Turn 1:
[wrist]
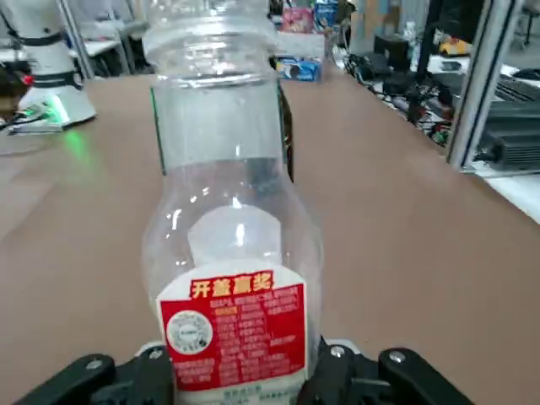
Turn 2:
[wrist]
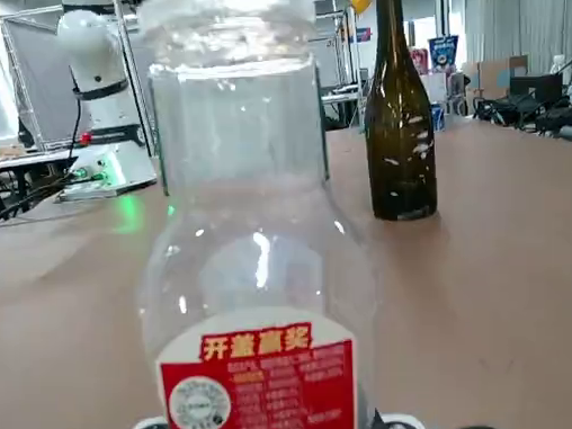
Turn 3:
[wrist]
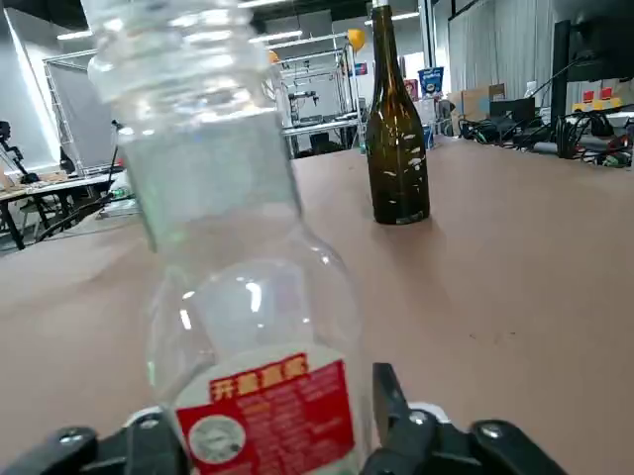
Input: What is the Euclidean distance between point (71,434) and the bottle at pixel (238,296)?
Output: 5.5 cm.
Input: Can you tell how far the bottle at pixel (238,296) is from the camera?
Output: 9.9 cm.
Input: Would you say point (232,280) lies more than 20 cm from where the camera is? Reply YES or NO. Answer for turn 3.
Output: NO.
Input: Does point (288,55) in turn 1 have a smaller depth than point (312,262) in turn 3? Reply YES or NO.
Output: NO.
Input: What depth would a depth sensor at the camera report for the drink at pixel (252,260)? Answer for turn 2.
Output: 9.9 cm.
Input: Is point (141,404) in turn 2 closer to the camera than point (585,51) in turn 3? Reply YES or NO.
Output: YES.
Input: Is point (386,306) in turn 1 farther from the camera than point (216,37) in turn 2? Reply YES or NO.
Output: YES.
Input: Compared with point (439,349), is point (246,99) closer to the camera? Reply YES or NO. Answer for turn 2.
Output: YES.
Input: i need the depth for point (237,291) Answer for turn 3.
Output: 9.9 cm.
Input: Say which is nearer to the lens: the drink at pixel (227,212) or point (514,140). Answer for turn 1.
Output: The drink at pixel (227,212).
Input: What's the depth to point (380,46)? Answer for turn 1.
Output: 142.4 cm.
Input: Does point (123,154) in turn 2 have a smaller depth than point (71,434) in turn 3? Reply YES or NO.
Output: NO.
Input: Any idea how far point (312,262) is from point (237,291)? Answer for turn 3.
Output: 2.3 cm.
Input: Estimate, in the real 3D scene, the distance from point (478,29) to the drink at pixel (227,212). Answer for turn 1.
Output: 65.0 cm.
